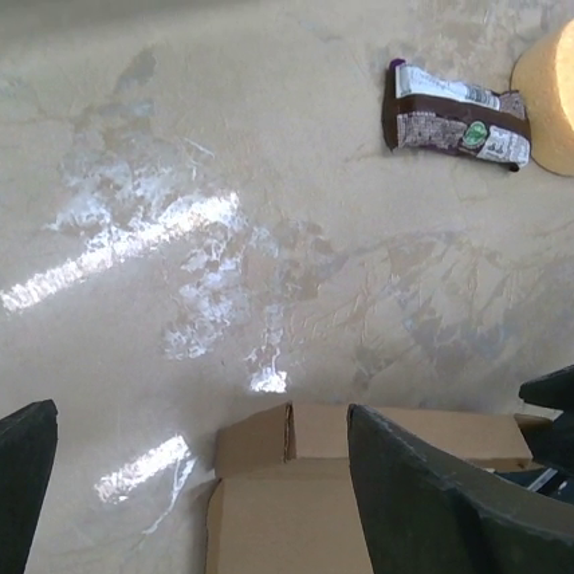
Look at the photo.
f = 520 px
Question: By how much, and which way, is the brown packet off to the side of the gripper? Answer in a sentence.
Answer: It's 15.5 centimetres right.

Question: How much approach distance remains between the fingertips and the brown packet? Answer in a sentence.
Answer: It's 24.4 centimetres.

